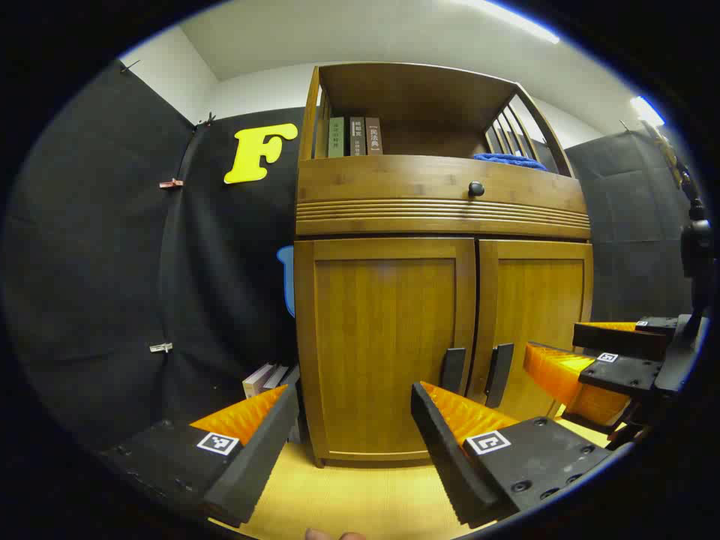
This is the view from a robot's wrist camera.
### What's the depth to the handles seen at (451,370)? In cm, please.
That's 31.2 centimetres.

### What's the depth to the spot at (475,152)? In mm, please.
It's 728 millimetres away.

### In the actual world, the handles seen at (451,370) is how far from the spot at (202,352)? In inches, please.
The distance is about 34.1 inches.

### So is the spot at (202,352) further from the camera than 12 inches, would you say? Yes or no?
Yes

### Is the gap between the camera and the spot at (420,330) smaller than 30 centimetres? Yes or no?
No

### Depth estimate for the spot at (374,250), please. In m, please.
Its depth is about 0.355 metres.

